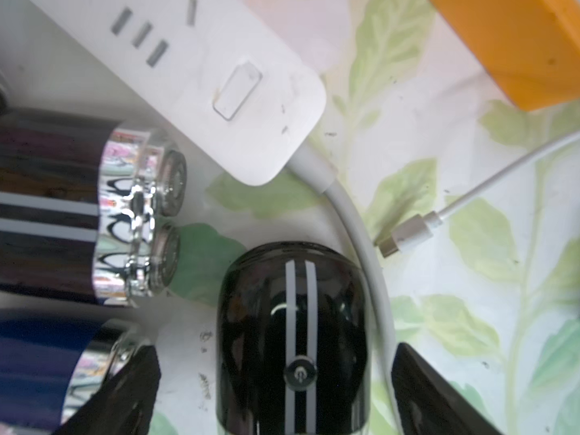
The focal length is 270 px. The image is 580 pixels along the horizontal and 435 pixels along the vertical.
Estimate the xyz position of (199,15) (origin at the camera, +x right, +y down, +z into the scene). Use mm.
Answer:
(-27, -56, 77)

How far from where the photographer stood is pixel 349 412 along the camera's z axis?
0.091 metres

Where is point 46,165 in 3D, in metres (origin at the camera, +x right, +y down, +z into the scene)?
(-0.069, -0.014, 0.073)

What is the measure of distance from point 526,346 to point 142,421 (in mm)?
165

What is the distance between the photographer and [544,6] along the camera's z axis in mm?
86

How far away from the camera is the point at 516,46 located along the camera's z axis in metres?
0.100

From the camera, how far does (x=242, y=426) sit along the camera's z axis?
0.293 feet

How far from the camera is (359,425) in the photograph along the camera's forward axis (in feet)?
0.305

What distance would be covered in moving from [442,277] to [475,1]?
0.101 meters

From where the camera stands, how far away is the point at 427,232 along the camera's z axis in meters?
0.108

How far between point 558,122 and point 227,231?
0.150 metres

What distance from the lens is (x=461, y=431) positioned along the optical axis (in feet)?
0.218

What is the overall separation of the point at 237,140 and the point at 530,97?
0.387ft

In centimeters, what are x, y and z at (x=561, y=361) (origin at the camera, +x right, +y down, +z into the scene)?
(13.1, 6.5, 13.9)

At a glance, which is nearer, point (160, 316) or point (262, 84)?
point (262, 84)

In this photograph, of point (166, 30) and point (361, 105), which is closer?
point (166, 30)

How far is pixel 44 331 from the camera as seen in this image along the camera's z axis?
0.289 feet

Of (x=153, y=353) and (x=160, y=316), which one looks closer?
(x=153, y=353)

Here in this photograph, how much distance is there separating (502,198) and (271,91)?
11.1 centimetres

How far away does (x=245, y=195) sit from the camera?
10.9 cm

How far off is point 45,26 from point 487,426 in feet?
0.576
